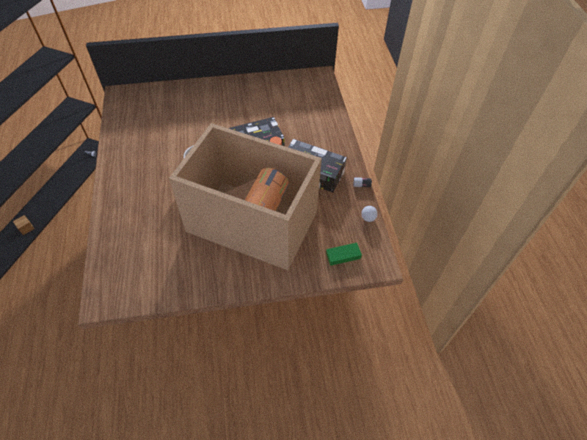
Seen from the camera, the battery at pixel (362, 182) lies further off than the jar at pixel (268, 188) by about 22.2 cm.
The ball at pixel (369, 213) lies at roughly 124.1 cm from the camera.
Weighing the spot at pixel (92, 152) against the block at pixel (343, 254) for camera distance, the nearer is the block at pixel (343, 254).
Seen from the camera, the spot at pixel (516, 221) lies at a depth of 110.1 cm.
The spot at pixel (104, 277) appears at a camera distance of 116.3 cm.
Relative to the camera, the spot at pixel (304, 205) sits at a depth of 111.1 cm.
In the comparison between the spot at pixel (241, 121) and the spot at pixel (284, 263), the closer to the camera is the spot at pixel (284, 263).
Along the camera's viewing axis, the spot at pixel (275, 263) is 118.1 cm out.
